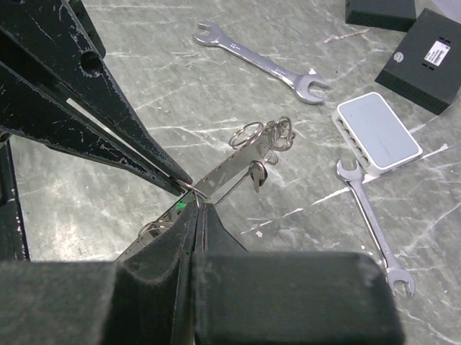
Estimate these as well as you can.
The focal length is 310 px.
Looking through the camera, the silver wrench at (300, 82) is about 18in away.
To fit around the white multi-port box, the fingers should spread 3in.
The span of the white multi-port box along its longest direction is 4in.
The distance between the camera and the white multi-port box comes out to 16in.
